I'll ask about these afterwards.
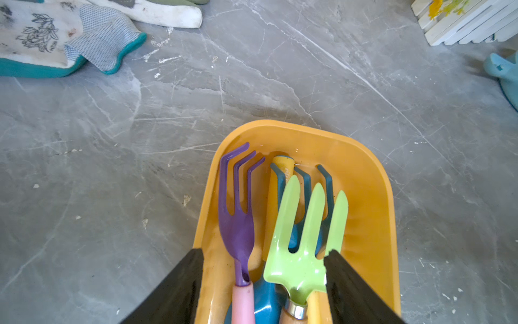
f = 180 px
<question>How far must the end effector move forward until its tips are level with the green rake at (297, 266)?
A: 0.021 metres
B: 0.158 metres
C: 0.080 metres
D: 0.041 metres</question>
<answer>D</answer>
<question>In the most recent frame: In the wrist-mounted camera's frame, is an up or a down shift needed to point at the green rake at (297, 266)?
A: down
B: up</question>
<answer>A</answer>
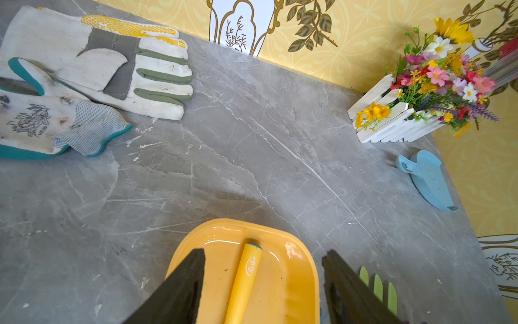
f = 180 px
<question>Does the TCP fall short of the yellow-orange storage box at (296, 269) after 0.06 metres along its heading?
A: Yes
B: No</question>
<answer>A</answer>
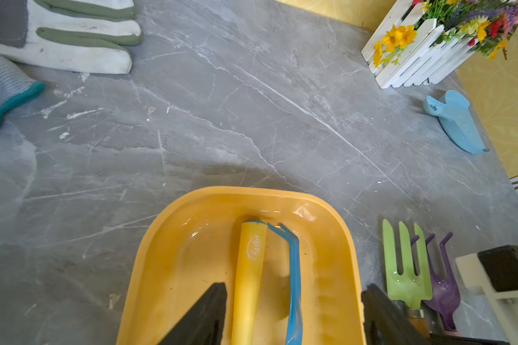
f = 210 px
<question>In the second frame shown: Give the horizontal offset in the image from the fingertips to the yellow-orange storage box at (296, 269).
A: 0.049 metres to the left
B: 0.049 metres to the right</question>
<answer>B</answer>
